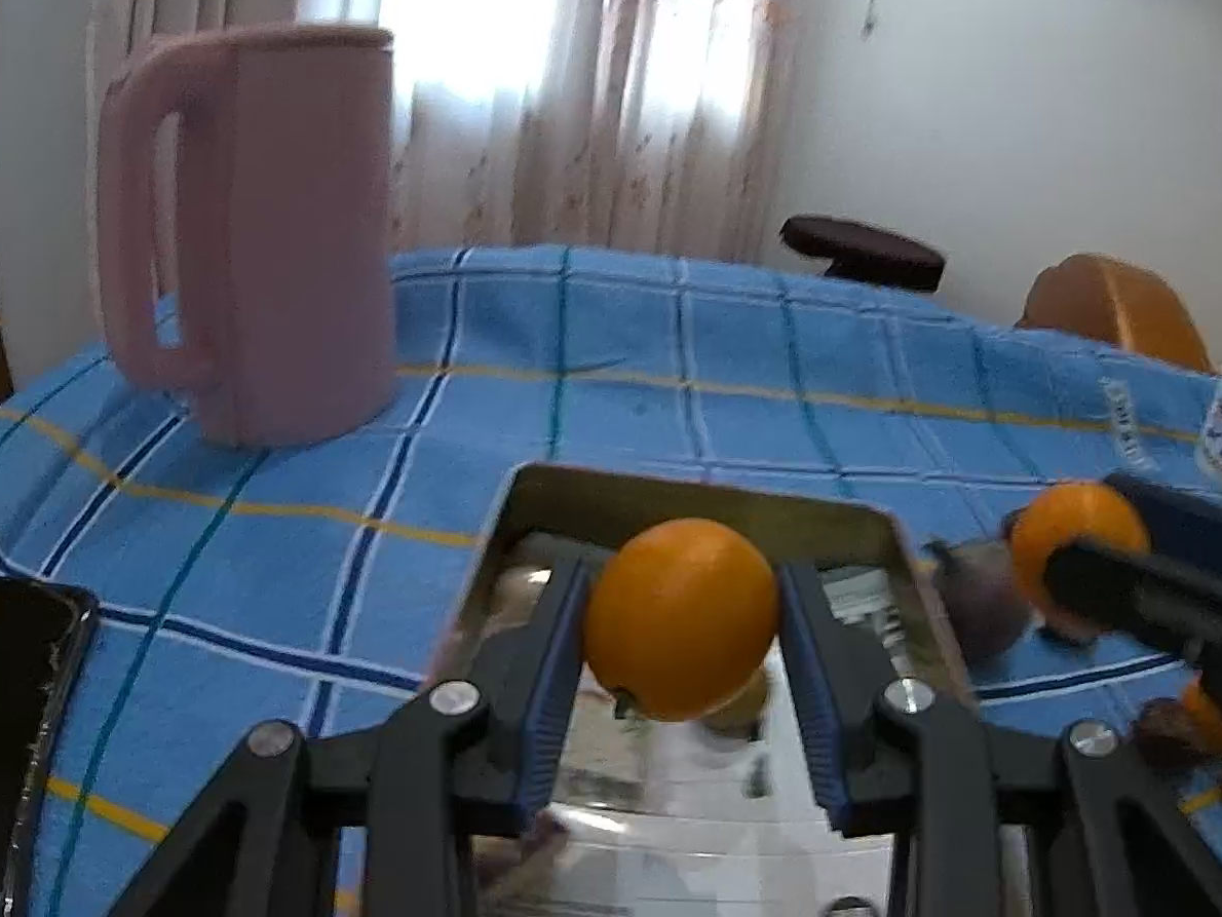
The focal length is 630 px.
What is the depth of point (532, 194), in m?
1.33
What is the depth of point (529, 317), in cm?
40.4
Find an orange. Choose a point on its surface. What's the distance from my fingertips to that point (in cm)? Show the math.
Where the fingertips would meet: at (680, 583), depth ≈ 13.1 cm
Orange: at (686, 605), depth ≈ 10.3 cm
Forward = object depth - fingertip depth = 10.3 - 13.1 = -2.8 cm
Right of the fingertips ≈ 0.1 cm
Down from the fingertips ≈ -0.3 cm
Total distance = √(forward² + right² + down²) = √((-2.8)² + 0.1² + (-0.3)²) = 2.8 cm
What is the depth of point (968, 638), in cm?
21.1
